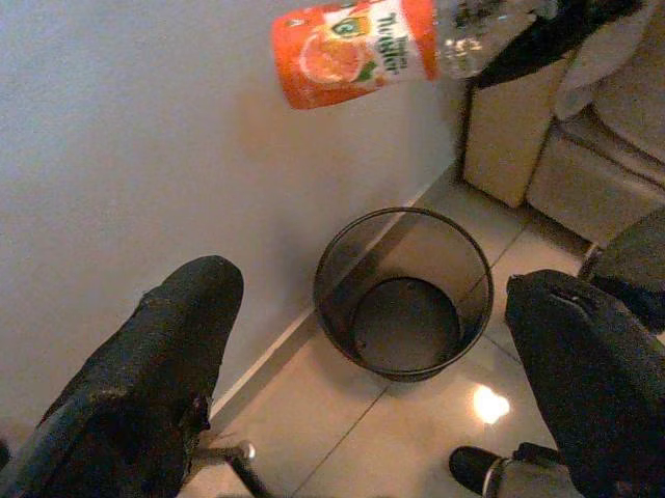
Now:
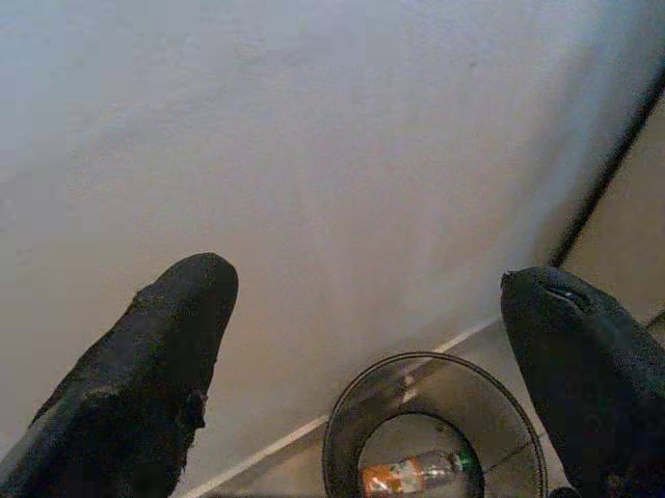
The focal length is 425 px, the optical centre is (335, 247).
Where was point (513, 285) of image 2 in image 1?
on the gripper
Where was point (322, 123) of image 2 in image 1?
out of view
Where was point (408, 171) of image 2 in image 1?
hidden
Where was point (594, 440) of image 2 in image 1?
on the gripper
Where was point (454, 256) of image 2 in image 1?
[374, 101]
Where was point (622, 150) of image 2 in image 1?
out of view
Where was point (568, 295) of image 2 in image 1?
on the gripper
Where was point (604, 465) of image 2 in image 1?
on the gripper
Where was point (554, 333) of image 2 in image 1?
on the gripper
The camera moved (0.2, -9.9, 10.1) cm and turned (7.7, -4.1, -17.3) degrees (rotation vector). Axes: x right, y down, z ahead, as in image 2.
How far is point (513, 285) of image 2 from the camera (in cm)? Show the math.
Same point in image 1: it moves with the camera, so can't triangulate
Depth by eye ≈ 9.8 cm
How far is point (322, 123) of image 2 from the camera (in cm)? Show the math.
Same point in image 1: out of view, so can't triangulate
Depth by eye ≈ 24.7 cm
